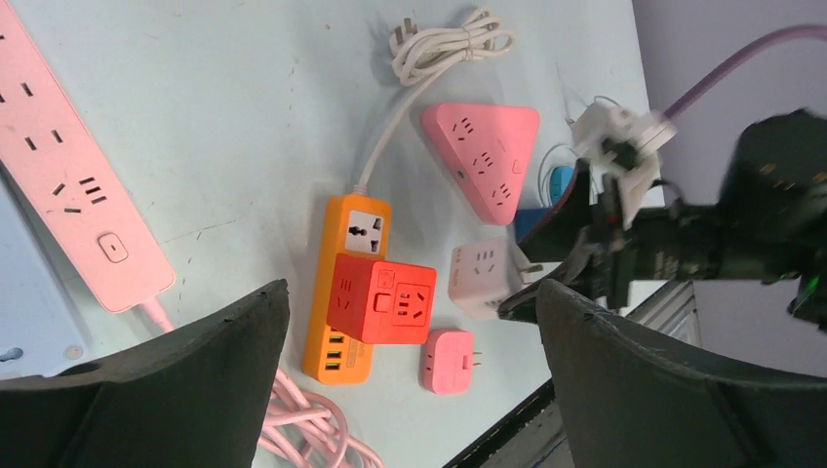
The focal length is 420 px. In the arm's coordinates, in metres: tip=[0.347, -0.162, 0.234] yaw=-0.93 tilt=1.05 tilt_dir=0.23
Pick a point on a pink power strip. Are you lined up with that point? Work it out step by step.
Pink power strip: pixel (53, 158)
Spot straight below the gripper: (252, 269)
Error right in the image ~ -0.122 m
Error up in the image ~ 0.069 m
Image right, in the arm's axes = (cos(yaw), sin(yaw)) = (cos(-0.93), sin(-0.93)) = (0.598, -0.802)
Image up, in the arm's axes = (-sin(yaw), cos(yaw)) = (0.802, 0.598)
Move = error right * image right + error up * image up = -0.122 * (0.598, -0.802) + 0.069 * (0.802, 0.598) = (-0.018, 0.139) m
Goal = tip + move = (0.347, -0.162) + (-0.018, 0.139) = (0.329, -0.023) m
Length of the move = sqrt((-0.018)**2 + 0.139**2) = 0.140 m
Lined up (within 0.02 m)? 0.140 >= 0.02, so no
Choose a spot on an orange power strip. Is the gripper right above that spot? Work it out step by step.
Orange power strip: pixel (357, 218)
Spot straight below the gripper: (252, 269)
Error right in the image ~ 0.077 m
Error up in the image ~ 0.043 m
Image right, in the arm's axes = (cos(yaw), sin(yaw)) = (cos(-0.93), sin(-0.93)) = (0.598, -0.802)
Image up, in the arm's axes = (-sin(yaw), cos(yaw)) = (0.802, 0.598)
Move = error right * image right + error up * image up = 0.077 * (0.598, -0.802) + 0.043 * (0.802, 0.598) = (0.081, -0.036) m
Goal = tip + move = (0.347, -0.162) + (0.081, -0.036) = (0.428, -0.198) m
Length of the move = sqrt(0.081**2 + (-0.036)**2) = 0.089 m
Lined up (within 0.02 m)? 0.089 >= 0.02, so no
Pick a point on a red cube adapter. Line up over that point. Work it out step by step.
Red cube adapter: pixel (380, 302)
Spot straight below the gripper: (252, 269)
Error right in the image ~ 0.065 m
Error up in the image ~ -0.022 m
Image right, in the arm's axes = (cos(yaw), sin(yaw)) = (cos(-0.93), sin(-0.93)) = (0.598, -0.802)
Image up, in the arm's axes = (-sin(yaw), cos(yaw)) = (0.802, 0.598)
Move = error right * image right + error up * image up = 0.065 * (0.598, -0.802) + (-0.022) * (0.802, 0.598) = (0.021, -0.065) m
Goal = tip + move = (0.347, -0.162) + (0.021, -0.065) = (0.368, -0.227) m
Length of the move = sqrt(0.021**2 + (-0.065)**2) = 0.068 m
Lined up already (within 0.02 m)? 0.068 >= 0.02, so no
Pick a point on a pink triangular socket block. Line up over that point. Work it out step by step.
Pink triangular socket block: pixel (484, 136)
Spot straight below the gripper: (252, 269)
Error right in the image ~ 0.221 m
Error up in the image ~ 0.134 m
Image right, in the arm's axes = (cos(yaw), sin(yaw)) = (cos(-0.93), sin(-0.93)) = (0.598, -0.802)
Image up, in the arm's axes = (-sin(yaw), cos(yaw)) = (0.802, 0.598)
Move = error right * image right + error up * image up = 0.221 * (0.598, -0.802) + 0.134 * (0.802, 0.598) = (0.240, -0.097) m
Goal = tip + move = (0.347, -0.162) + (0.240, -0.097) = (0.587, -0.259) m
Length of the move = sqrt(0.240**2 + (-0.097)**2) = 0.259 m
Lined up already (within 0.02 m)? 0.259 >= 0.02, so no
